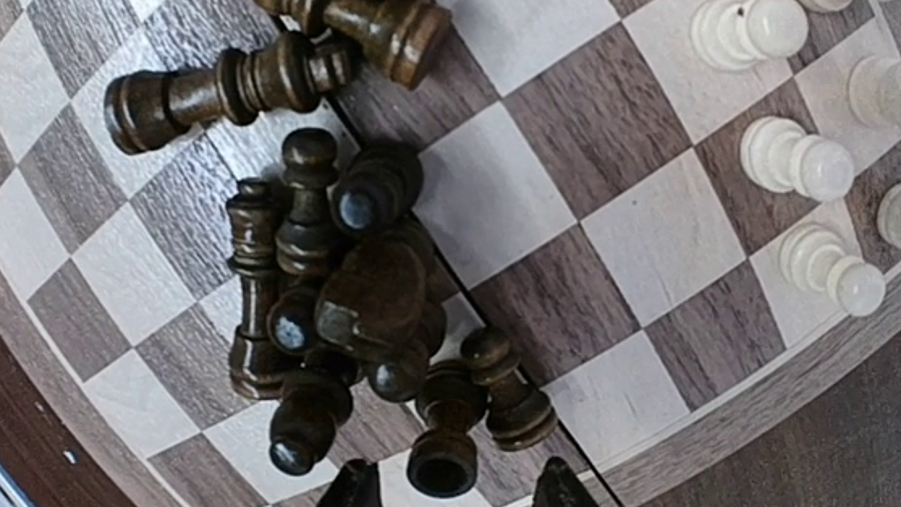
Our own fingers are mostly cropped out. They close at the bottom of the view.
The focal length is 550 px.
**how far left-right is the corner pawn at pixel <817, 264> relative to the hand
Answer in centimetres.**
right: 8.0 centimetres

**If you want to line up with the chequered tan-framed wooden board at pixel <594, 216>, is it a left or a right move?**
right

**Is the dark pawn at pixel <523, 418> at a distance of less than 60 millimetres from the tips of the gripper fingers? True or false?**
true

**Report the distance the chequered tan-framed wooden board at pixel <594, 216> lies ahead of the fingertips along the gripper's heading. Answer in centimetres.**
3.9 centimetres

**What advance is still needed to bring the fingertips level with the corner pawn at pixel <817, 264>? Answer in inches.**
0.9 inches

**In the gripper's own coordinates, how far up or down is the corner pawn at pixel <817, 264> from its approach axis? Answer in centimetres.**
up: 3.1 centimetres

